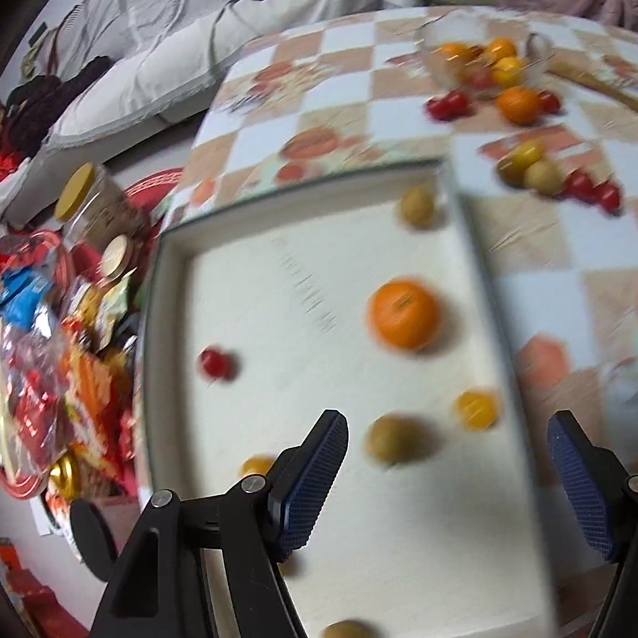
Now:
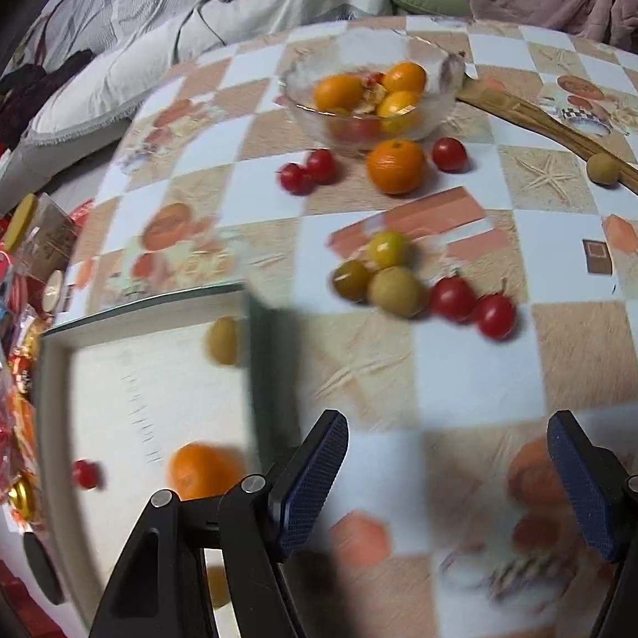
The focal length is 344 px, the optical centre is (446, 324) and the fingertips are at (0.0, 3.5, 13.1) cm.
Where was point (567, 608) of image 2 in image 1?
out of view
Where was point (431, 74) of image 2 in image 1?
[519, 48]
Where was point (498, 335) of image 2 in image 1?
[613, 210]
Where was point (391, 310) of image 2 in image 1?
[541, 190]
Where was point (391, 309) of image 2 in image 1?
[542, 189]
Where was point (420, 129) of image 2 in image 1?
[527, 83]
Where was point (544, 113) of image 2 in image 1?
[600, 81]
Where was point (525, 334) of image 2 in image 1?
[628, 213]
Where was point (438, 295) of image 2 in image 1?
[572, 181]
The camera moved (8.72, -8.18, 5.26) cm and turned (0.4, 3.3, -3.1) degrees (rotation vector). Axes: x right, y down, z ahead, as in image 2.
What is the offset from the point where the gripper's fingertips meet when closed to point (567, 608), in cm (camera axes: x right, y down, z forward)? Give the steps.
Match in image 1: out of view, so can't triangulate
Depth by eye ≈ 13.8 cm
Right of the camera ≈ 6.9 cm
Down from the camera ≈ 16.3 cm
Offset = (right, down, depth) - fingertips = (6.9, 16.3, 13.8) - (0.0, 3.5, 13.1) = (6.9, 12.8, 0.7) cm
Between the fingers? no
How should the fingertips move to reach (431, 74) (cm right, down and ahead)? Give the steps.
Match in image 1: (519, 48)
Lens distortion: too large to triangulate
Depth by eye ≈ 21.8 cm
Right of the camera ≈ -1.2 cm
Down from the camera ≈ -19.7 cm
Offset = (right, down, depth) - fingertips = (-1.2, -19.7, 21.8) - (0.0, 3.5, 13.1) = (-1.2, -23.2, 8.7) cm
Between the fingers? no
